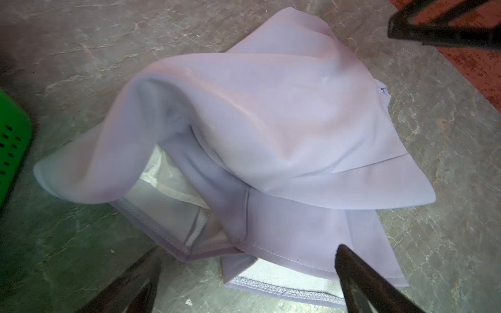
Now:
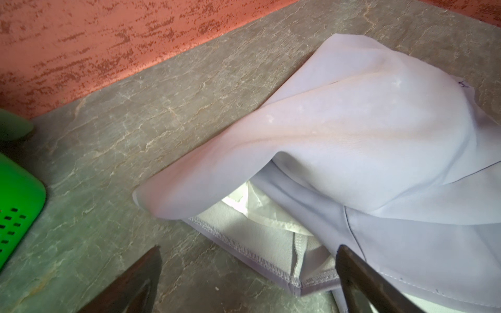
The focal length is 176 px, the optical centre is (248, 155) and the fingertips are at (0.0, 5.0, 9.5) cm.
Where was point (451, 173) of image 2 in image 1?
[340, 165]
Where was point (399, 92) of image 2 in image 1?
[323, 85]
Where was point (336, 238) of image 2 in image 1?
[231, 213]
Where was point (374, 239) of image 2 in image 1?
[263, 216]
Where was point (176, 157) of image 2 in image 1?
[85, 110]
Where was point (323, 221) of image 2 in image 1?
[224, 199]
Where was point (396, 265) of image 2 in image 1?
[273, 240]
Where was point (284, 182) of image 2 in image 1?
[197, 157]
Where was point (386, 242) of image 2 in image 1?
[274, 220]
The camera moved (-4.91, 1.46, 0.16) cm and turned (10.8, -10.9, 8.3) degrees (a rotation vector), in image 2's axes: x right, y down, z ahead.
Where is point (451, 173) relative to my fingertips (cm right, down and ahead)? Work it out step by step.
In image 1: (340, 165)
Lens distortion: small
Corrected for the turn = (340, 165) rotated by (-10.8, 10.9, -8.3) degrees = (394, 184)
Parallax in x = 394 - 451 = -57 px
Pixels from centre = 394 - 248 = 146 px
Depth = (focal length × move right - pixels from centre × move ahead) / parallax = (176 × (-4.91) - 146 × 0.16) / (-57) = (-864.16 - 23.36) / (-57) = -887.52 / (-57) = 15.6 cm
Right of the camera = (x - centre x) × depth / focal length = (451 - 248) × 15.6 / 176 = 18.0 cm
Down from the camera = (y - centre y) × depth / focal length = (173 - 155) × 15.6 / 176 = 1.6 cm
From the fingertips = (right, down, depth) - fingertips = (18.0, 1.6, 15.6) - (0.0, 5.0, 9.5) = (18.0, -3.4, 6.1) cm
Is that point where the fingertips would close? no
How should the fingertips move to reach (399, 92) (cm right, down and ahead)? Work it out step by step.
In image 1: (323, 85)
Lens distortion: small
Corrected for the turn = (323, 85) rotated by (-10.8, 10.9, -8.3) degrees = (351, 104)
Parallax in x = 351 - 399 = -48 px
Pixels from centre = 351 - 248 = 103 px
Depth = (focal length × move right - pixels from centre × move ahead) / parallax = (176 × (-4.91) - 103 × 0.16) / (-48) = (-864.16 - 16.48) / (-48) = -880.64 / (-48) = 18.3 cm
Right of the camera ≈ 15.7 cm
Down from the camera ≈ -6.2 cm
From the fingertips = (right, down, depth) - fingertips = (15.7, -6.2, 18.3) - (0.0, 5.0, 9.5) = (15.7, -11.2, 8.8) cm
Is that point where the fingertips would close? no
